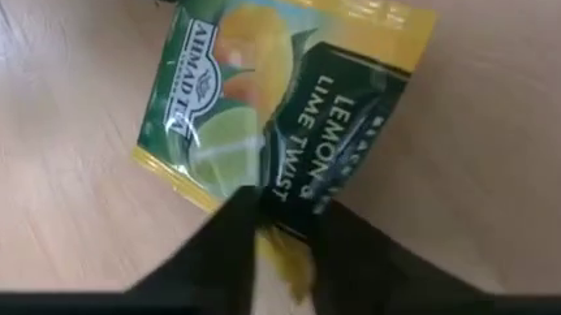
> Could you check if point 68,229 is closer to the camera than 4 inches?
No
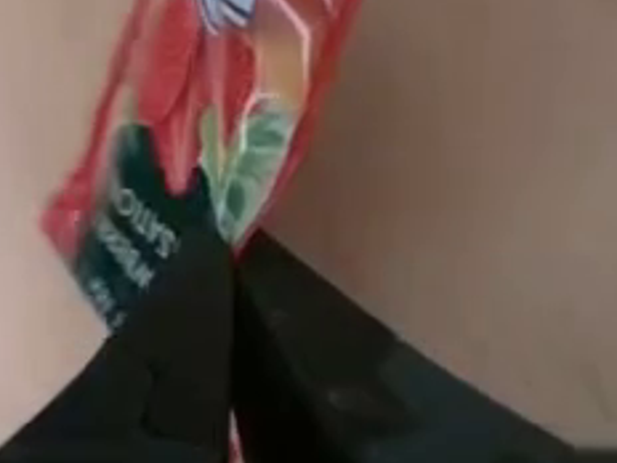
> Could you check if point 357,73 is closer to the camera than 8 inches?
Yes
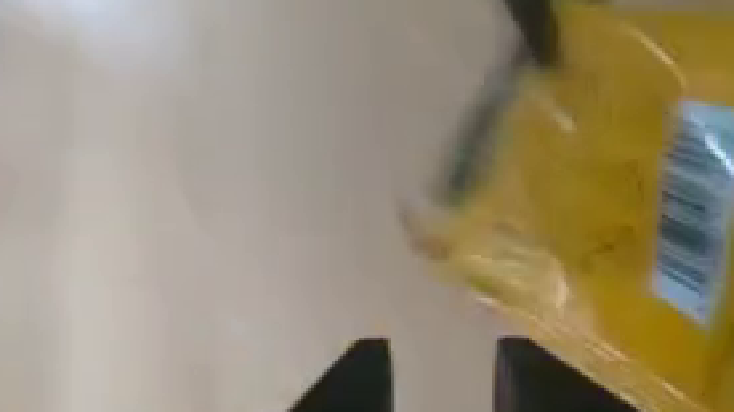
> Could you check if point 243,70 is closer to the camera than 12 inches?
Yes
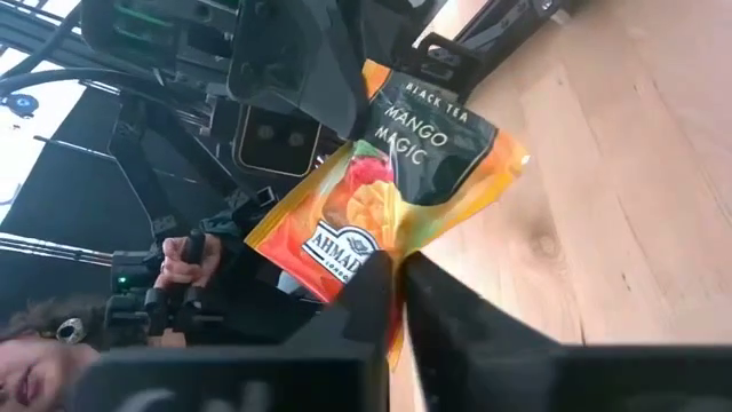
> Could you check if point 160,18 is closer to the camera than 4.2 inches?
No
